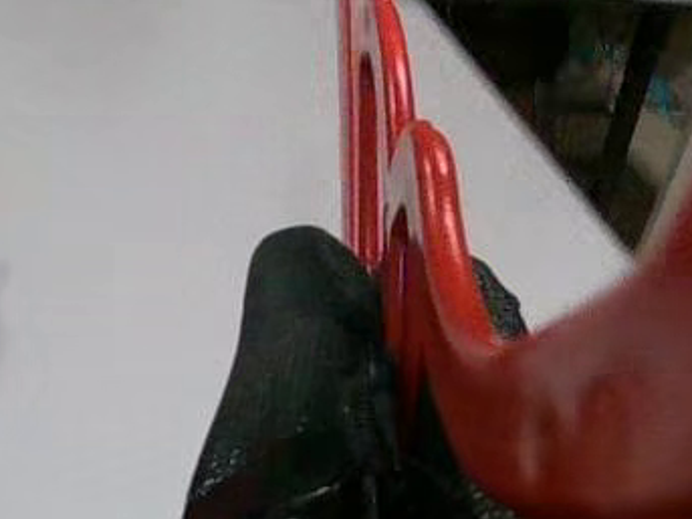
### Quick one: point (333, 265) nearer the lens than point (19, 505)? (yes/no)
Yes

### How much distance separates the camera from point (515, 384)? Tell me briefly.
6.5 centimetres.

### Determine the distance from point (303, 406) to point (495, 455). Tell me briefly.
About 1.5 centimetres.

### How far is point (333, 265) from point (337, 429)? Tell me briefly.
Roughly 1.9 centimetres.

